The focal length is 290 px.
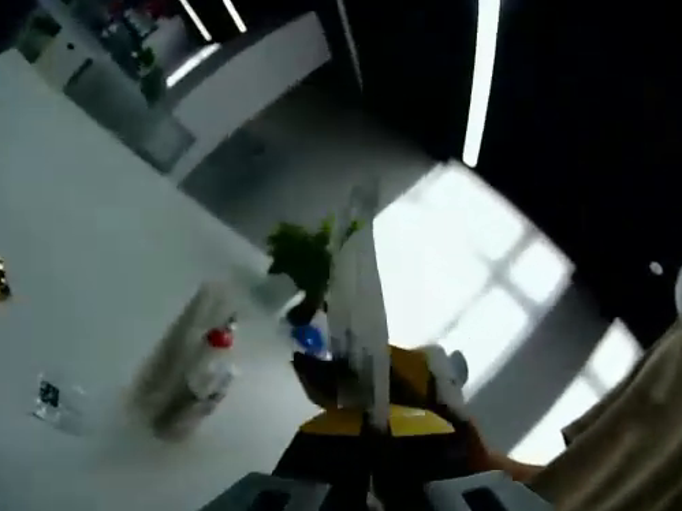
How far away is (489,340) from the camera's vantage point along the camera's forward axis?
2056 millimetres

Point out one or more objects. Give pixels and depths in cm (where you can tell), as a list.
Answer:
- tube (361,293)
- green plant (305,253): 109.8 cm
- sachet (58,403)

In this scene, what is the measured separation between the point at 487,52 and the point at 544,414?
107.82 inches

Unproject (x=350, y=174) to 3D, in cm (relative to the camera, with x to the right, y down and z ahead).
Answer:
(8.7, -81.1, 282.1)

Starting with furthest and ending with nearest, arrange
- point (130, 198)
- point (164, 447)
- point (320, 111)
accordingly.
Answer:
point (320, 111), point (130, 198), point (164, 447)

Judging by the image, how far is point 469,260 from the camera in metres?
2.326

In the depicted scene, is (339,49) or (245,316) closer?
(245,316)

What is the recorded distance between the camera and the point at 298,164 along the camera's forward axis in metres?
2.967

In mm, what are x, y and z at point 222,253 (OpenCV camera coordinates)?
(-443, -14, 1020)

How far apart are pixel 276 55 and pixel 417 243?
2.241 metres

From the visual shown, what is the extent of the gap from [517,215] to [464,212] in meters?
0.539

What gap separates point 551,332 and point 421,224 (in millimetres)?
1519

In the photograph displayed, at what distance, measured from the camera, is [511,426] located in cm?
174.2

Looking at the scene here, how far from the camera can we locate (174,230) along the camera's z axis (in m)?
0.756

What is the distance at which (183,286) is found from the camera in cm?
58.0

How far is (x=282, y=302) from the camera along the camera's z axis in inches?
42.64

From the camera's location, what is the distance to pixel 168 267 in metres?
0.576

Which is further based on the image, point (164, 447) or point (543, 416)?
point (543, 416)
